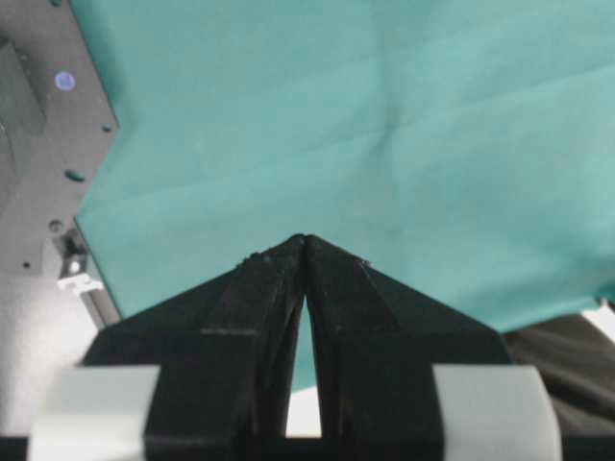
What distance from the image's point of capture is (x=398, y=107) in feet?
1.49

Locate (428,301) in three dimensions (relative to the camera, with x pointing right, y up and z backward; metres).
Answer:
(0.023, -0.013, -0.109)

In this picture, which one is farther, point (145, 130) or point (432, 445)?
point (145, 130)

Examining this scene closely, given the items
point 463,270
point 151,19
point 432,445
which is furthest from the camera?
point 463,270

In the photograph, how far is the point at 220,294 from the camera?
0.11m

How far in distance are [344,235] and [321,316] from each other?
0.38m

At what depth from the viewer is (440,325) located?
0.10m

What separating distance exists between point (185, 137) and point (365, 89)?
0.13m

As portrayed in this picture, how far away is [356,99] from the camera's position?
44.5 cm

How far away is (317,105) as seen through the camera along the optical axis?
440 mm

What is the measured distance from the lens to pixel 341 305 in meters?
0.11

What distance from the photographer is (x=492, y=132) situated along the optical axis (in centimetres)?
48.1

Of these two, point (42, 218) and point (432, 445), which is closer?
point (432, 445)

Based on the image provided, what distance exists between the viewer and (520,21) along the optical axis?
17.35 inches

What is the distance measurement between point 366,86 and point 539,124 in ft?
0.49

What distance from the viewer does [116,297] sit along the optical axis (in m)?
0.49

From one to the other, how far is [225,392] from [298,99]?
1.204ft

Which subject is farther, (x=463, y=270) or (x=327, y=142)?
(x=463, y=270)

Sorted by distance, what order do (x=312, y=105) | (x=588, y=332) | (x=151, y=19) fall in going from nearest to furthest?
(x=151, y=19)
(x=312, y=105)
(x=588, y=332)

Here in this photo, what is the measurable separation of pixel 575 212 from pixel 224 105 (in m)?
0.32

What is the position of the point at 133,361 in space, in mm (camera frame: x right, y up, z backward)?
(-23, -19, -86)

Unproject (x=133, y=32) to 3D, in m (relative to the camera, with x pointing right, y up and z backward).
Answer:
(-0.105, 0.123, -0.388)

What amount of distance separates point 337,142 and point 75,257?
0.689 ft
